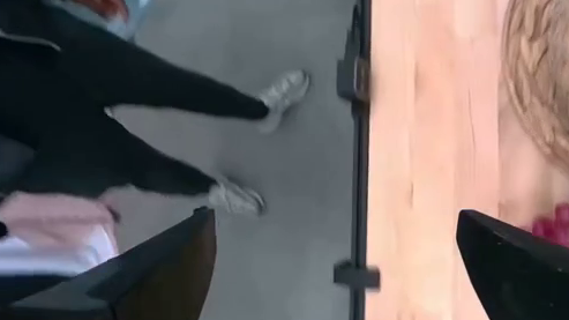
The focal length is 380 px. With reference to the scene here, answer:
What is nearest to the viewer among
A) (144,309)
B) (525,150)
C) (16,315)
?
(16,315)

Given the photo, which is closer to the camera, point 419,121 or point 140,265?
point 140,265

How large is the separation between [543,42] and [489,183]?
15.7cm

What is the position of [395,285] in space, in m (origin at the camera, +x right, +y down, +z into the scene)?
(0.136, 0.154, 0.449)

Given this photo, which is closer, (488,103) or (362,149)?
(488,103)

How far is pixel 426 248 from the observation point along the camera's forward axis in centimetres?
43.3

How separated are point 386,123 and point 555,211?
208mm

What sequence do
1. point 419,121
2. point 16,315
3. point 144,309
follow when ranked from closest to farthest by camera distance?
point 16,315, point 144,309, point 419,121

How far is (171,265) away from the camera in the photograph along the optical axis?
3.07 inches

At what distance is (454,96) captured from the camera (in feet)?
1.401

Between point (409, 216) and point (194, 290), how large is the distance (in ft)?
1.306

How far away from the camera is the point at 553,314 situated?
6.8cm

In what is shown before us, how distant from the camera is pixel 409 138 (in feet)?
1.484

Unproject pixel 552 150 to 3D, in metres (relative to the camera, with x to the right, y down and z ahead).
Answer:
(0.276, -0.010, 0.366)

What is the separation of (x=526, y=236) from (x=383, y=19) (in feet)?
1.480

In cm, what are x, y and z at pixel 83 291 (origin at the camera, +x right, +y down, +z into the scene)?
(-3.3, 2.2, 6.3)

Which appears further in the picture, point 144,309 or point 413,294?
point 413,294

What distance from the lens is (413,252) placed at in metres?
0.441

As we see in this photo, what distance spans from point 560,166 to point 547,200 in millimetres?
37

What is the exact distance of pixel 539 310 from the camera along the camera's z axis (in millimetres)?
72

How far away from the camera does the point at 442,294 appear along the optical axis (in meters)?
0.420

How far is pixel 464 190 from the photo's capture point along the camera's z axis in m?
0.414

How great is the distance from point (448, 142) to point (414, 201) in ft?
0.264
